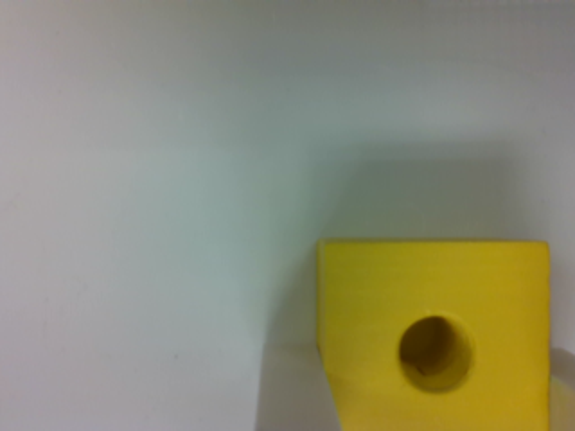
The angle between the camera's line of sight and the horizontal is 90°.
